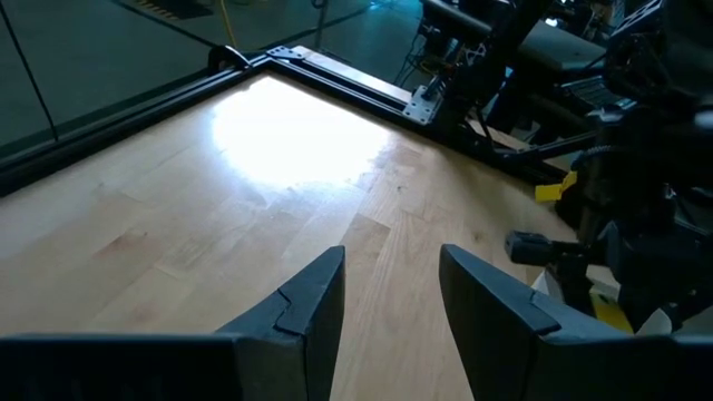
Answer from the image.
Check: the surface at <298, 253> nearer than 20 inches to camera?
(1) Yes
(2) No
(1)
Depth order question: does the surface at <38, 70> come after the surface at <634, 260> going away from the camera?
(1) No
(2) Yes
(2)
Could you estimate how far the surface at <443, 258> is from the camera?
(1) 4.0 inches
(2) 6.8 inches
(1)
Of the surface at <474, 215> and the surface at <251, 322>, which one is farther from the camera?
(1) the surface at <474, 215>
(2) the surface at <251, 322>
(1)
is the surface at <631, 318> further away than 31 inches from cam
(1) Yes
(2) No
(2)
